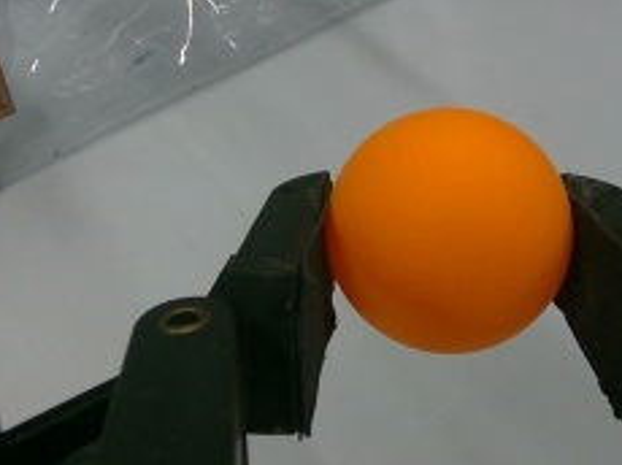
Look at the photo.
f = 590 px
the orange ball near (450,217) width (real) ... 3.6cm.
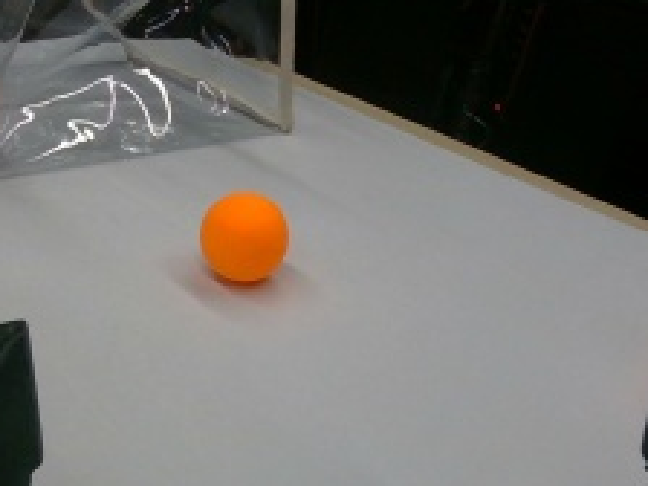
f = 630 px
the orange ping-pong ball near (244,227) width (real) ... 3.8cm.
